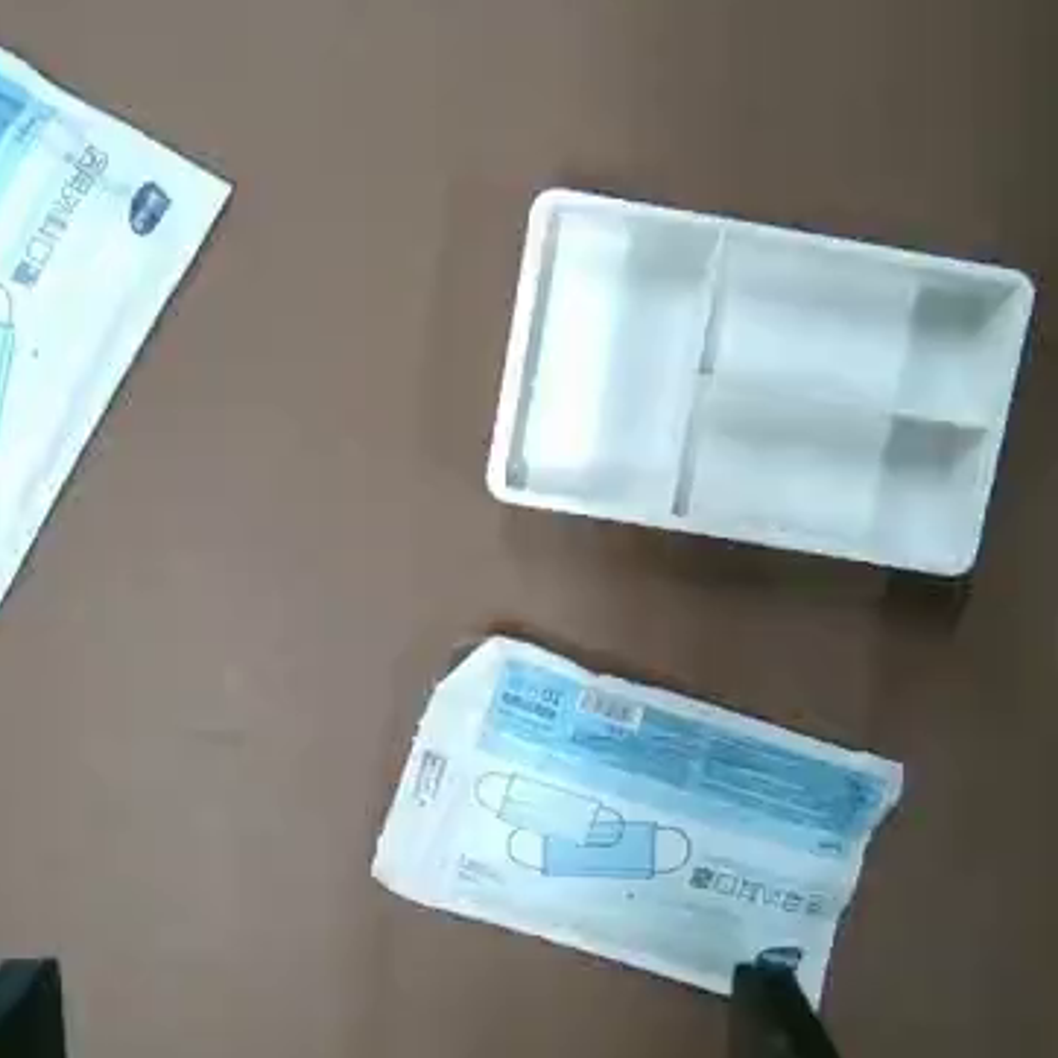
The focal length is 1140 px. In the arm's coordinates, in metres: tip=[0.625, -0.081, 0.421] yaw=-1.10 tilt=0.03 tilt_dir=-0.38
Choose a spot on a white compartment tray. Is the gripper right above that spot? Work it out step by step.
White compartment tray: at (729, 378)
Spot straight below the gripper: (445, 622)
Error right in the picture ≈ 0.139 m
Error up in the picture ≈ 0.120 m
Picture right, in the arm's axes = (cos(yaw), sin(yaw)) = (cos(-1.10), sin(-1.10)) = (0.454, -0.891)
Picture up, in the arm's axes = (-sin(yaw), cos(yaw)) = (0.891, 0.454)
Move = error right × picture right + error up × picture up = 0.139 × (0.454, -0.891) + 0.120 × (0.891, 0.454) = (0.170, -0.069) m
New position = tip + move = (0.625, -0.081) + (0.170, -0.069) = (0.795, -0.150) m
Distance to move = √(0.170² + (-0.069)²) = 0.183 m
Lined up (within 0.02 m)? 0.183 ≥ 0.02, so no
